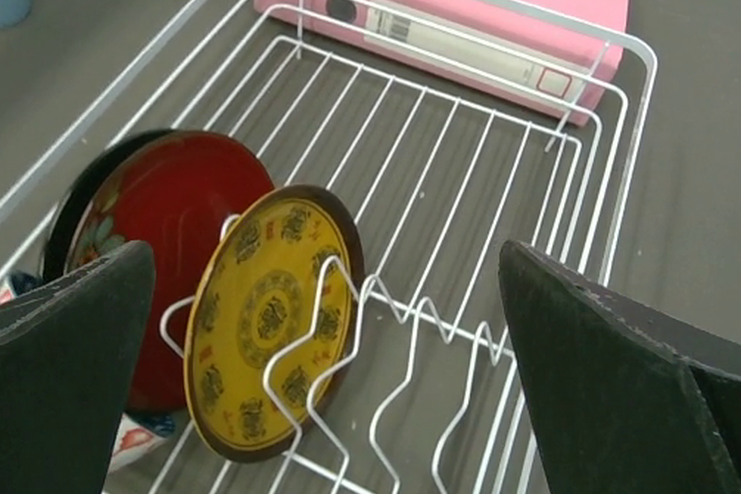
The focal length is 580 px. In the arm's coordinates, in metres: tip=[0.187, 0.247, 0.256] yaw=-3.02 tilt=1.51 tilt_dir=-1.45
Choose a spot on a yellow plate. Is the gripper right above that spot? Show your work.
Yellow plate: at (267, 334)
Going straight down, the gripper lands at: (311, 447)
Gap right in the image ~ -0.028 m
Gap up in the image ~ 0.047 m
Image right, in the arm's axes = (cos(yaw), sin(yaw)) = (cos(-3.02), sin(-3.02)) = (-0.993, -0.121)
Image up, in the arm's axes = (-sin(yaw), cos(yaw)) = (0.121, -0.993)
Move = gap right * image right + gap up * image up = -0.028 * (-0.993, -0.121) + 0.047 * (0.121, -0.993) = (0.033, -0.043) m
Target = tip + move = (0.187, 0.247) + (0.033, -0.043) = (0.220, 0.204) m
Distance to move = sqrt(0.033**2 + (-0.043)**2) = 0.054 m
Lined up (within 0.02 m)? 0.054 >= 0.02, so no
